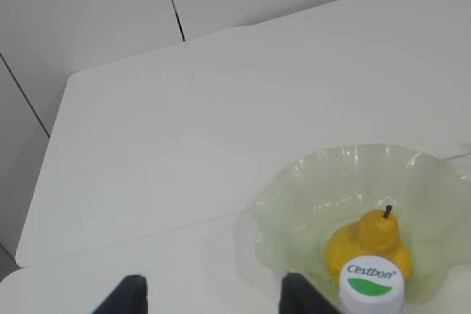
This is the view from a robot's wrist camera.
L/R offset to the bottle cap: right by 8 cm
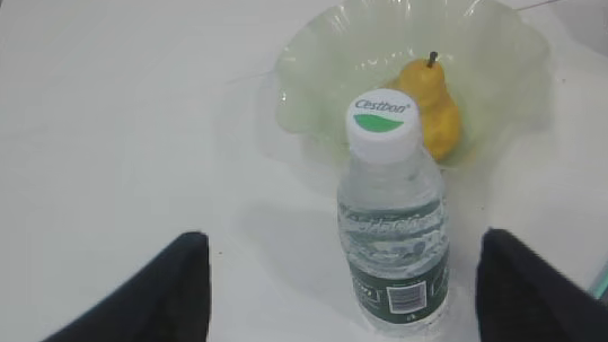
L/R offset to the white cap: right by 2 cm
